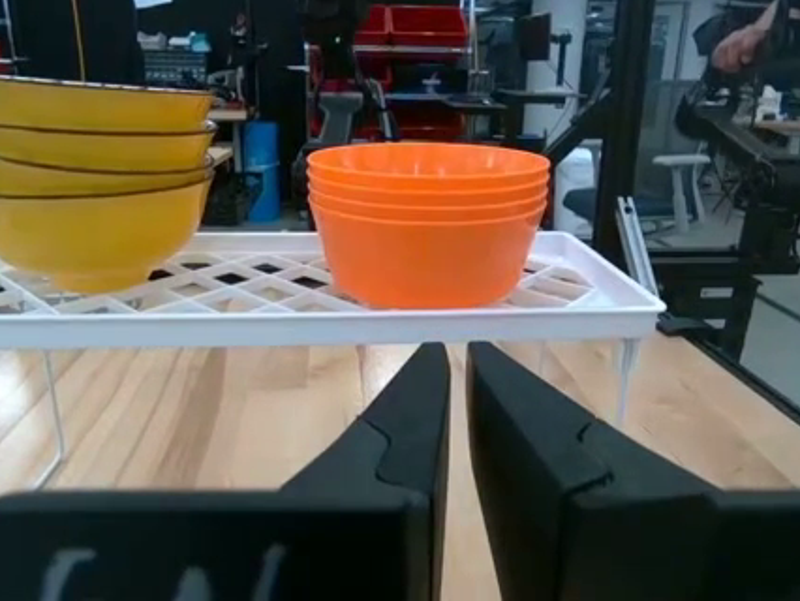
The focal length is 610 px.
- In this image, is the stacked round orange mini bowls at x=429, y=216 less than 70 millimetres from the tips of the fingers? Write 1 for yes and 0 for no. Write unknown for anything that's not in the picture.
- 0
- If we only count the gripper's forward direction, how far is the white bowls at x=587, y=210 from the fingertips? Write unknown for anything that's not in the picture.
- unknown
